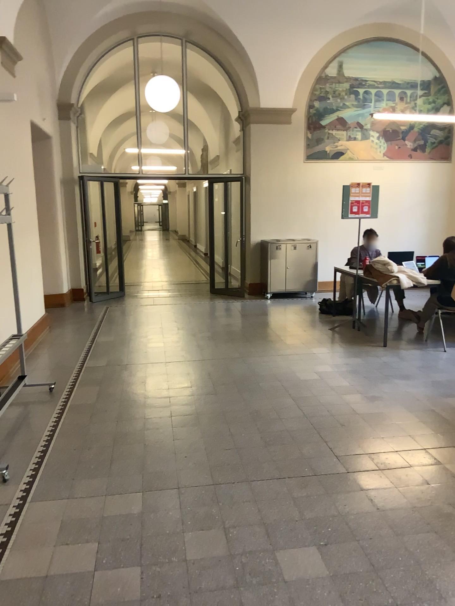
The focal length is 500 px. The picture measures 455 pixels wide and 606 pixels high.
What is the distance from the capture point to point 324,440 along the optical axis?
3.36 m

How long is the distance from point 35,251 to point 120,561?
114 inches

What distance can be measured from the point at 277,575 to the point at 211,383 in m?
2.39

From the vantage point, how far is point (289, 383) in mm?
4441

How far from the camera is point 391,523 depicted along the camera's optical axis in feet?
8.10

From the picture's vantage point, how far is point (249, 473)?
2.96 meters

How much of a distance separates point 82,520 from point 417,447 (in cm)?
208

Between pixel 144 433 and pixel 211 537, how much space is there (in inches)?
48.5

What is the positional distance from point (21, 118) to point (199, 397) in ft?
8.81

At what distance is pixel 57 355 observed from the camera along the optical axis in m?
4.97

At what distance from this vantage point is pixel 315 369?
479 centimetres

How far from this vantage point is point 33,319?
179 inches

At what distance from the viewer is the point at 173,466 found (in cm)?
305

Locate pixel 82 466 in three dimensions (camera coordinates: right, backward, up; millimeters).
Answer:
(-868, -3039, -1029)

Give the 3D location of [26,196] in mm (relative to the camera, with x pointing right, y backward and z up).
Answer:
(-1650, -4137, 823)

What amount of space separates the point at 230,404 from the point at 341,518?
1601 millimetres

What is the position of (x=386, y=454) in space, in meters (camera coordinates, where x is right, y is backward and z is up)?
(1.00, -3.15, -0.99)

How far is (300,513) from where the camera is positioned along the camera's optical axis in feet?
8.39
